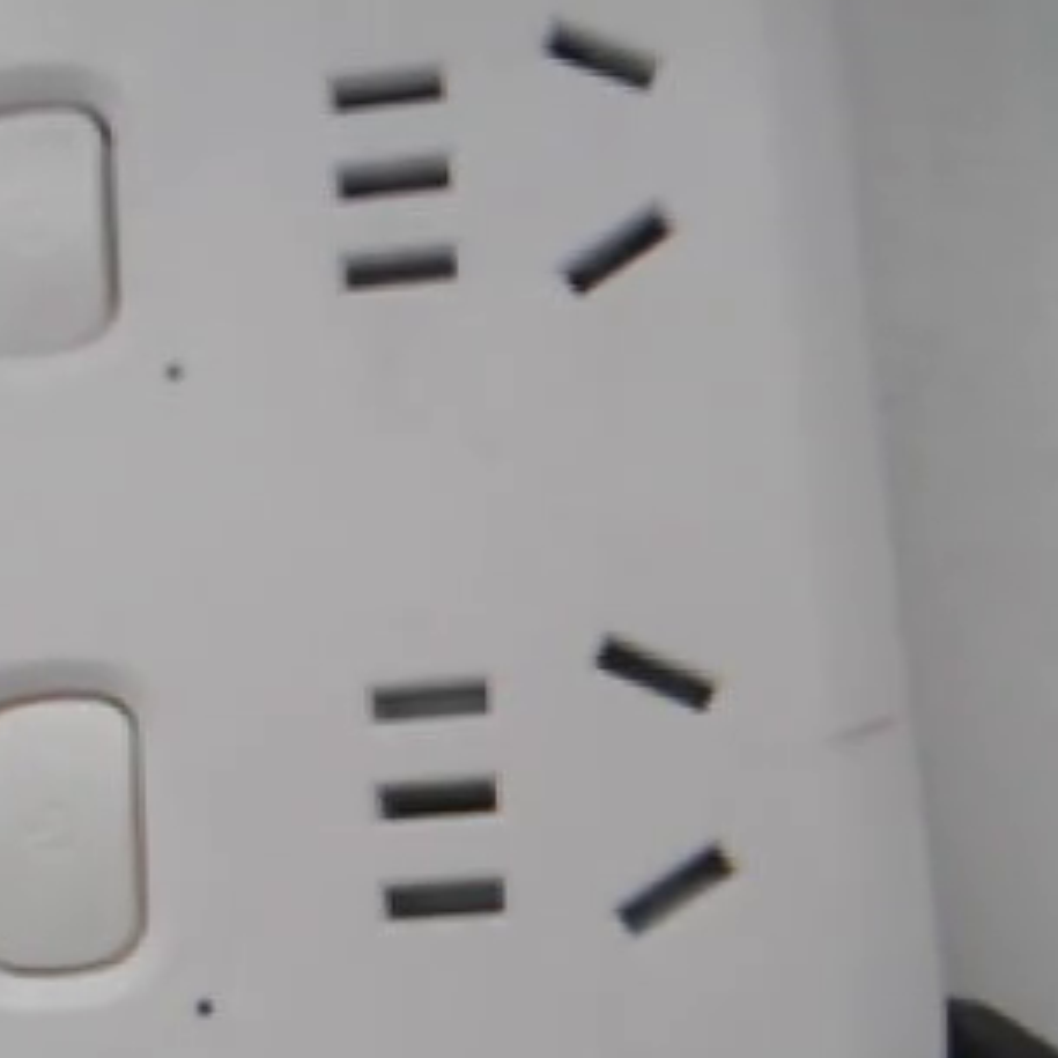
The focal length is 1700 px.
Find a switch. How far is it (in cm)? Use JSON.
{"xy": [22, 244], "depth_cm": 11.3}
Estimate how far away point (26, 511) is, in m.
0.109
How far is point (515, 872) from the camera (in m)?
0.102
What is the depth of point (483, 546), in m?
0.105
